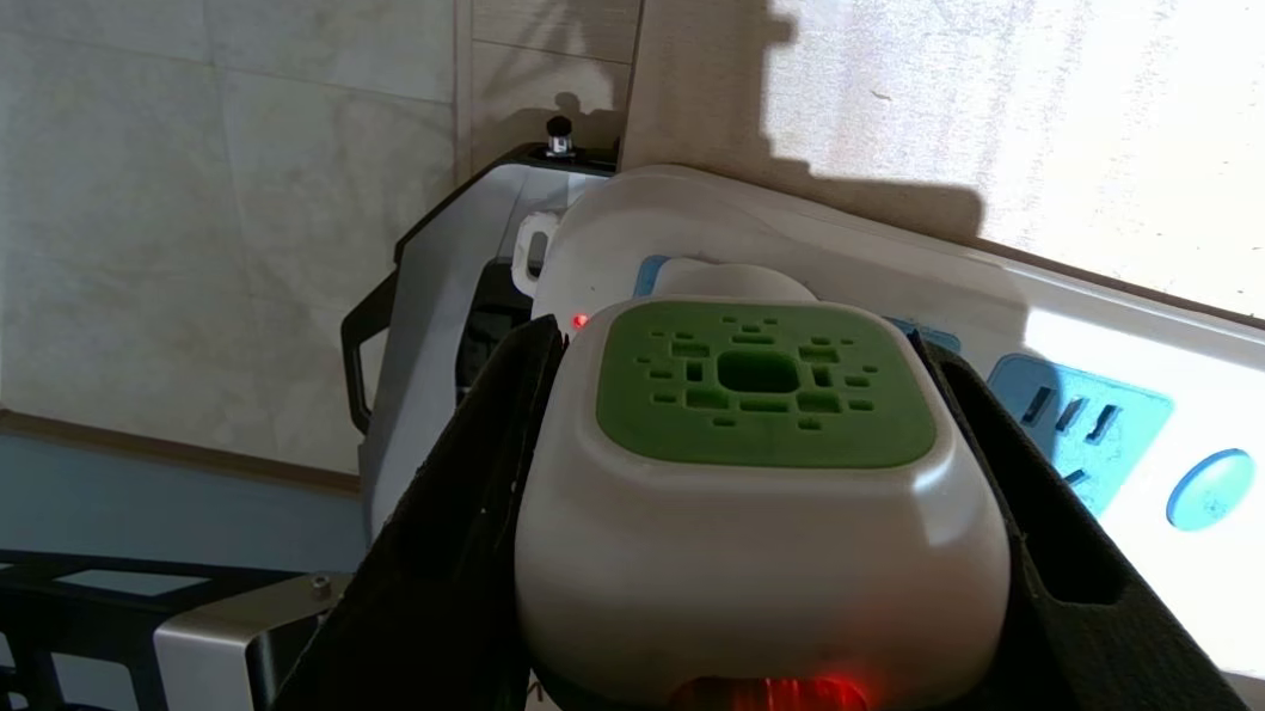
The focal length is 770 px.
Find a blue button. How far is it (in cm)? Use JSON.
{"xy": [1211, 489], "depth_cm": 17.3}
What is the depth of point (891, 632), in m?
0.073
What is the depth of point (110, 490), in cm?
129.5
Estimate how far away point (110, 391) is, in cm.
132.7
